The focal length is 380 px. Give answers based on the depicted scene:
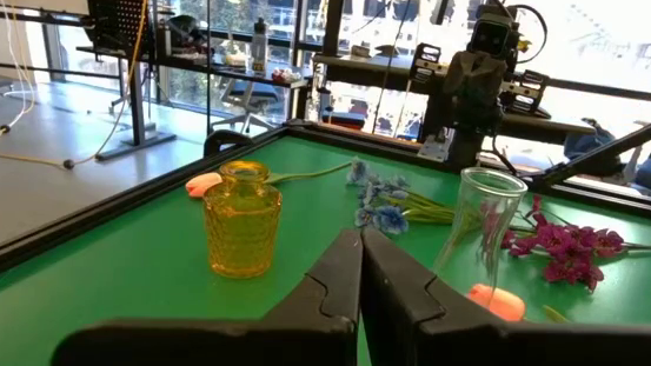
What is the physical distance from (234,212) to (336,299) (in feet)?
0.934

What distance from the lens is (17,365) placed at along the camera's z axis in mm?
256

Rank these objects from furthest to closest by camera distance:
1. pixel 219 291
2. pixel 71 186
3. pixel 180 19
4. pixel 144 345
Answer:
pixel 180 19 → pixel 71 186 → pixel 219 291 → pixel 144 345

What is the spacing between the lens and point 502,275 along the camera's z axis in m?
0.426

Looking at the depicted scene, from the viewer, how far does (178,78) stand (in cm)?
387.3

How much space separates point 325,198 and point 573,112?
337.7cm

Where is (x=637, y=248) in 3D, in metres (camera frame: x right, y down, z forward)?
(0.434, 0.092, 0.526)

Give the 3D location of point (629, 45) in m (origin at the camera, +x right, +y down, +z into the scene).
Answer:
(2.332, -1.058, 2.900)

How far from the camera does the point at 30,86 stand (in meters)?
3.743

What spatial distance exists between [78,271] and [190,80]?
385.4 cm

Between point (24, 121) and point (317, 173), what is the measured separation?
11.760ft

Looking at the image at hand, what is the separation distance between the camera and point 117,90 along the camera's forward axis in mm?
3889

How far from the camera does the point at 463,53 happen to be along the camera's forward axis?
52.5 cm

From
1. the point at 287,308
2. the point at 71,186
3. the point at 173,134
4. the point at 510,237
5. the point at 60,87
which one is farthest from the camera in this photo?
the point at 60,87

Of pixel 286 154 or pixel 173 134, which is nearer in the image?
pixel 286 154

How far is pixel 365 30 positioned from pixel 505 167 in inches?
113.49

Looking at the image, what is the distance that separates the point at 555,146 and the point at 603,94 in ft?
8.489

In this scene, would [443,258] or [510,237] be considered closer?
[443,258]

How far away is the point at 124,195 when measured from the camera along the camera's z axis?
0.457 metres

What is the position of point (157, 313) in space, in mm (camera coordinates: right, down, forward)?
(-139, 108, 313)

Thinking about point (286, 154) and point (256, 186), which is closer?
point (256, 186)

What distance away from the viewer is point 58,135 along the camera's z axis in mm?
2937

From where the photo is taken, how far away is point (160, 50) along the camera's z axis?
2230mm
